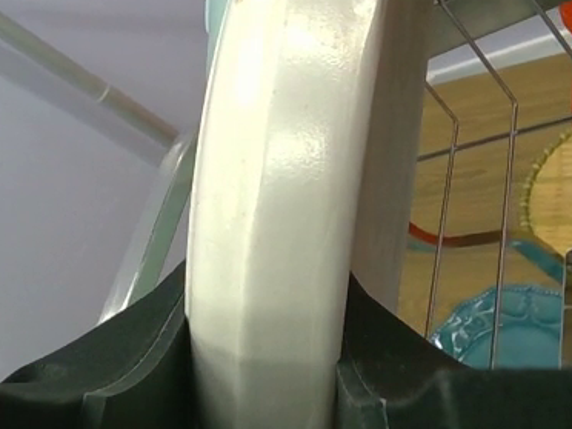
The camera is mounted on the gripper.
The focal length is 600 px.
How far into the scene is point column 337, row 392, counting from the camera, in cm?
6.6 cm

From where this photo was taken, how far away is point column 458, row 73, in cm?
80.4 cm

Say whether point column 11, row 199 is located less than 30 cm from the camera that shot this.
no

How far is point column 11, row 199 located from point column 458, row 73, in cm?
57.5 cm

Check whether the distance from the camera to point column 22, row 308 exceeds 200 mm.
yes

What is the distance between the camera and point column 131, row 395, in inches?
2.6 in

